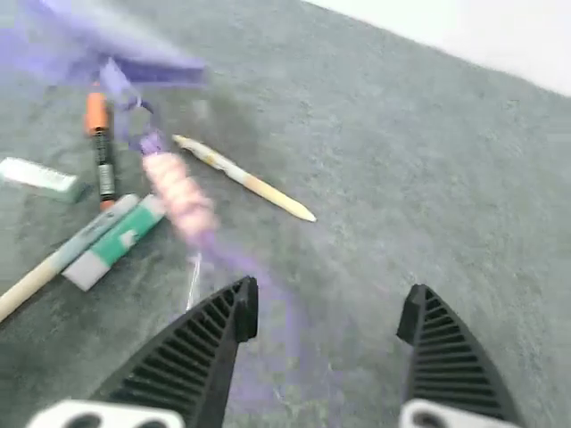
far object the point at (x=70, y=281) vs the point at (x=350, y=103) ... The point at (x=350, y=103)
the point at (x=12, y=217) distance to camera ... 0.304 m
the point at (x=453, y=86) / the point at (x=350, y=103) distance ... 0.124 m
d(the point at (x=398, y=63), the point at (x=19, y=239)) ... 0.400 m
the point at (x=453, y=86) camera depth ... 0.441 m
